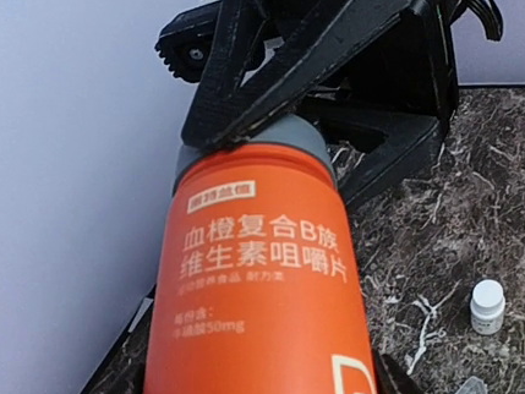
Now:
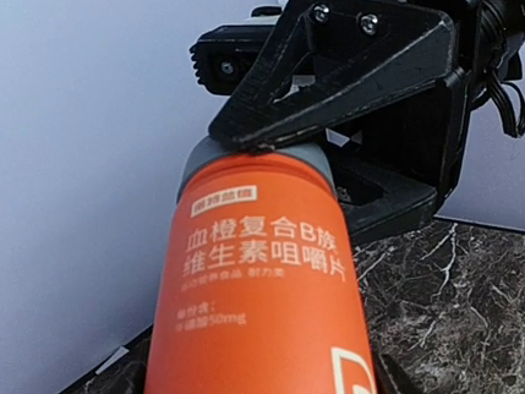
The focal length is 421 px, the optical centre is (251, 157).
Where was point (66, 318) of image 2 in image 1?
[84, 287]
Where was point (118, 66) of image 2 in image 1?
[57, 24]
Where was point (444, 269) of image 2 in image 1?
hidden
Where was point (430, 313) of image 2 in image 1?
[434, 187]
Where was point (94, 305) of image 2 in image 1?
[106, 265]
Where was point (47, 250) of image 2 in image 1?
[43, 228]
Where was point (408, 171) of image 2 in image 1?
moved
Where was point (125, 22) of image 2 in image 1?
out of view
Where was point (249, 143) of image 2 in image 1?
moved
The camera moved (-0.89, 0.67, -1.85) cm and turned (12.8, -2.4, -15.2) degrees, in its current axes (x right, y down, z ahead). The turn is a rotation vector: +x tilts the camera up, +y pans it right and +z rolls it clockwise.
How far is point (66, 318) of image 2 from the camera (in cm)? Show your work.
Same point in image 1: (84, 287)
Lens distortion: too large to triangulate
Depth ≈ 50.9 cm
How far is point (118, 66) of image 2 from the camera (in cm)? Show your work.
Same point in image 1: (57, 24)
Lens distortion: too large to triangulate
Depth ≈ 54.4 cm
